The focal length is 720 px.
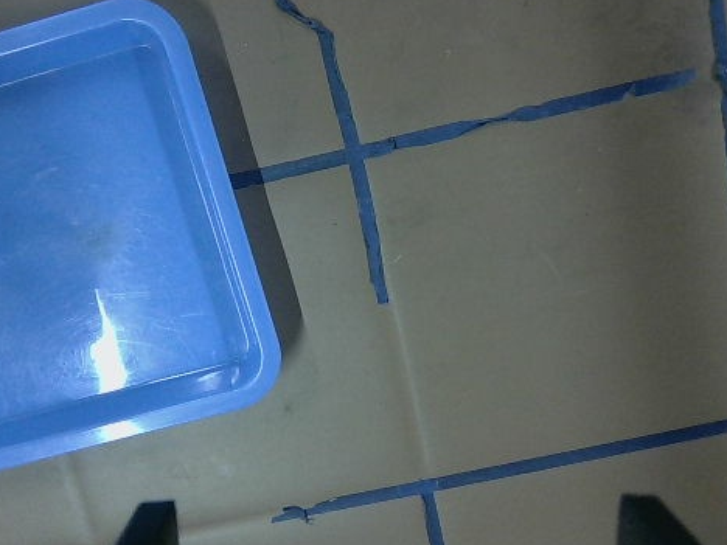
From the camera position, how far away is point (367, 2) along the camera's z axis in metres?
0.44

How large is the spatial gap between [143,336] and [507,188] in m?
0.26

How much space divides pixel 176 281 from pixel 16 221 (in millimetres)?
113

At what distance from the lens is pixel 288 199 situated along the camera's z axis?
46.6cm

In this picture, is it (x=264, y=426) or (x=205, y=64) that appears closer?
(x=205, y=64)

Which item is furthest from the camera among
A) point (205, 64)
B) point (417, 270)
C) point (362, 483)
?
point (362, 483)

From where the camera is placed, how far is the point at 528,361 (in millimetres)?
493

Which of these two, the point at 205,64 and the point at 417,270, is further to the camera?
the point at 417,270

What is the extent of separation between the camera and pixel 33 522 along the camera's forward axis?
0.52m

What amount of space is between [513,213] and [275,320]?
17.3 cm

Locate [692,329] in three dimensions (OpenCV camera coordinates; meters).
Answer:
(0.220, 0.038, 0.488)

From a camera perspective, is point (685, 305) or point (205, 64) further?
point (685, 305)

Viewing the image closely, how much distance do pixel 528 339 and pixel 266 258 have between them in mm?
185

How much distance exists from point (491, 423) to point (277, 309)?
168 mm

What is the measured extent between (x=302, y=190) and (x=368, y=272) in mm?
70

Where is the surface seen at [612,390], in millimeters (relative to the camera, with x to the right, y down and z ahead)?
(170, 81, 498)

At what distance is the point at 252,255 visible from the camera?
475 mm

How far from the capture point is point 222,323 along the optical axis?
19.10 inches

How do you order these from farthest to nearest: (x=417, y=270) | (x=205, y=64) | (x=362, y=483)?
(x=362, y=483), (x=417, y=270), (x=205, y=64)

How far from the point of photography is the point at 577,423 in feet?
1.65

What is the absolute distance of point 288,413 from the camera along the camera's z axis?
501 millimetres

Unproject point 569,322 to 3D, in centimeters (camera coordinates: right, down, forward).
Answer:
(13.8, 3.3, 48.6)

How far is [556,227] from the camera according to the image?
0.47 metres
